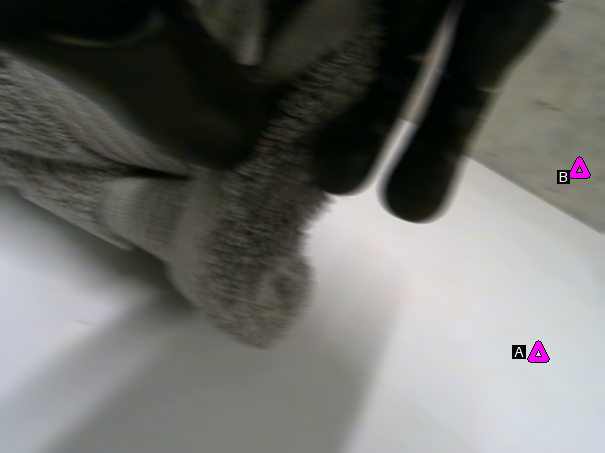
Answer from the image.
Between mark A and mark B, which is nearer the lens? Mark A.
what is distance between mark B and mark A 0.450 m.
